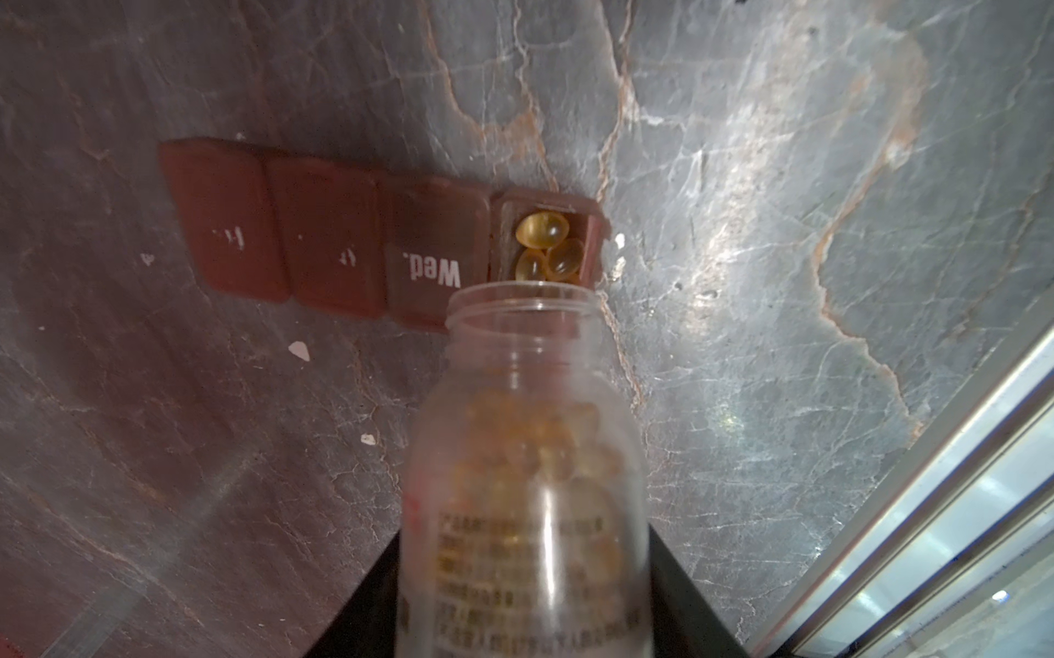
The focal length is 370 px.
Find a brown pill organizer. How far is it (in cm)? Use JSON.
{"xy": [364, 240], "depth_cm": 9.7}
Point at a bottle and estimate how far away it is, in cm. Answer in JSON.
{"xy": [525, 522], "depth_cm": 5.7}
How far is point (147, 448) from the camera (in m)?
0.20
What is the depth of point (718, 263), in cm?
11.1
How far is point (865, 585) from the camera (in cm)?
17.6
